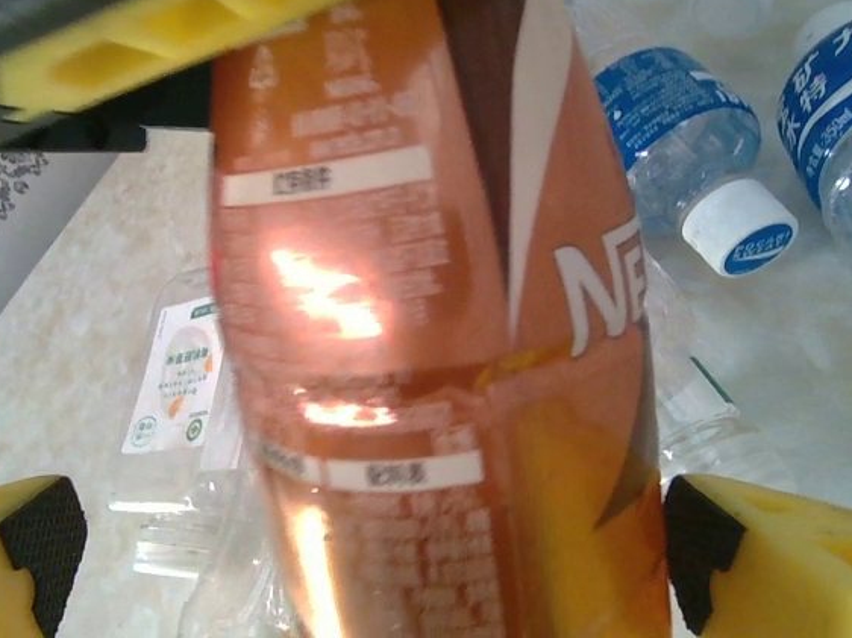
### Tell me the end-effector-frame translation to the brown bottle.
Right 5 mm, up 46 mm, back 15 mm.

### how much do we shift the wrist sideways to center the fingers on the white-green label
Left 100 mm.

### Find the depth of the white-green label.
Roughly 308 mm.

